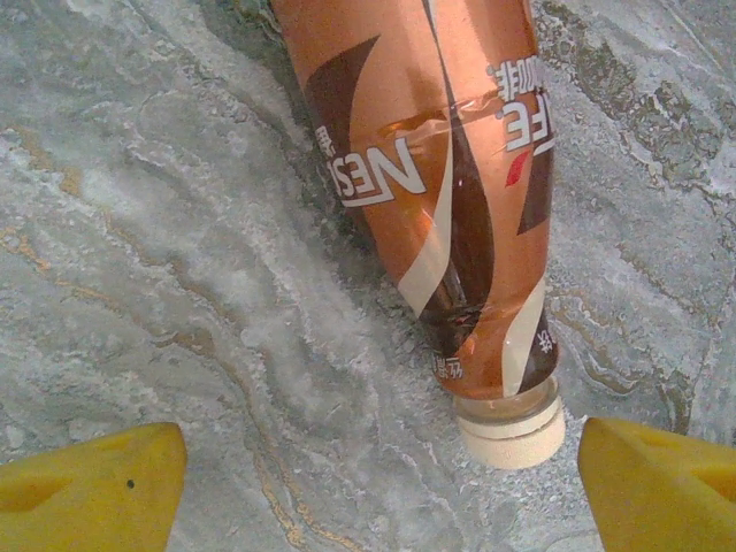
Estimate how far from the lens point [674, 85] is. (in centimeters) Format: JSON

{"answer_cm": 20.4}

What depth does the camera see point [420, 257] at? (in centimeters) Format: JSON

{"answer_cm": 10.8}

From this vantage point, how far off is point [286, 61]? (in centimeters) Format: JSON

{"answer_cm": 13.5}

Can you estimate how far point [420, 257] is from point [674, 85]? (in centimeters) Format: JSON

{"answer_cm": 17.9}

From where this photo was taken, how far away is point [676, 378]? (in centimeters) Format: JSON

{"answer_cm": 20.2}

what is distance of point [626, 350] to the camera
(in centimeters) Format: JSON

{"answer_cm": 18.9}

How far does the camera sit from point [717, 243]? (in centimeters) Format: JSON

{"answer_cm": 21.5}

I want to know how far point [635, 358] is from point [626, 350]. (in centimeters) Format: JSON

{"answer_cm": 0.7}

